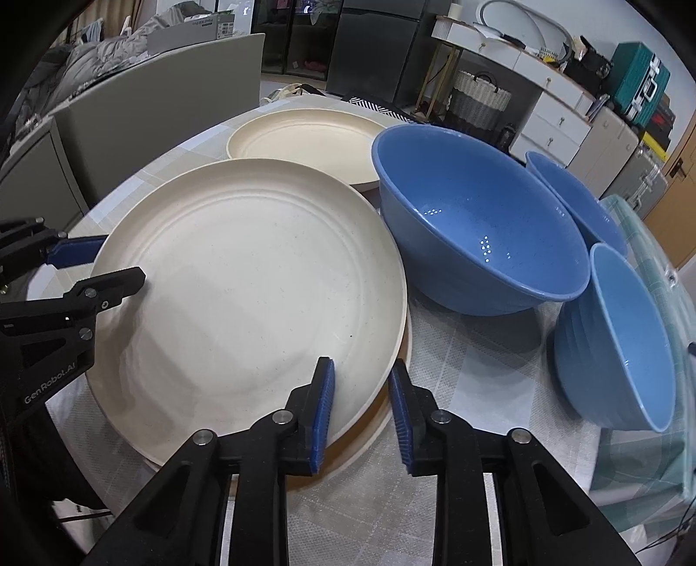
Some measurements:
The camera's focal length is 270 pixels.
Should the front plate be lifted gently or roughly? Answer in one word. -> Gently
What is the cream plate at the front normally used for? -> It is normally used for serving or eating food.
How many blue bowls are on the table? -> Three blue bowls
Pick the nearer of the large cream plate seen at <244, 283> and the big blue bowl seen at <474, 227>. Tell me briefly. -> The large cream plate, by the look of it.
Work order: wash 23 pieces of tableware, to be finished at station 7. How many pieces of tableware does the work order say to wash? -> 23 pieces
